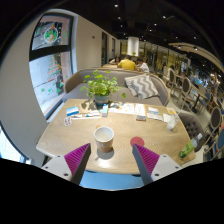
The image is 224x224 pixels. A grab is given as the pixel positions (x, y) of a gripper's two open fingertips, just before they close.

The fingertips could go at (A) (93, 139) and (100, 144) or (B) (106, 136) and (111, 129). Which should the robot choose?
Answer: B

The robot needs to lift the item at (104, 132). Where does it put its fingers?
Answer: [[95, 144], [115, 141]]

